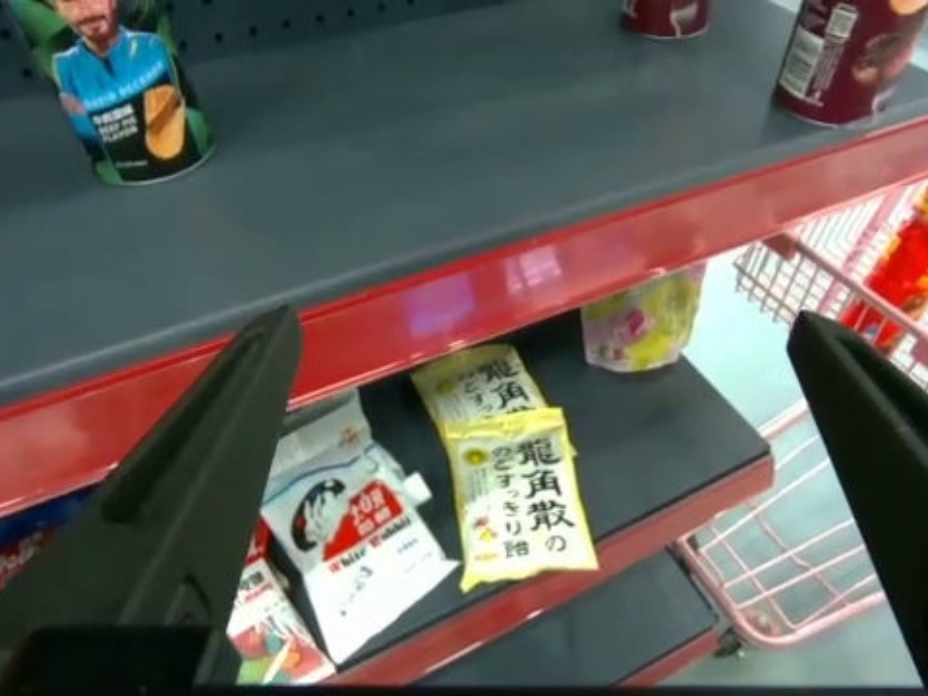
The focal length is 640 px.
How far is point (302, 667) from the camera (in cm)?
55.3
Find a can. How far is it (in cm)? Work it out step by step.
Position in the image: (101, 41)
Endpoints: (63, 103), (175, 43)
Apparent size = √((175 − 63)² + (103 − 43)²) = 127 px
Real size ≈ 6.3 cm
Distance = focal length × real size ÷ apparent size = 640 × 6.3 ÷ 127 = 31.7 cm
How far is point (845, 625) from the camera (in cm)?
111.8
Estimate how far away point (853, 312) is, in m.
0.636
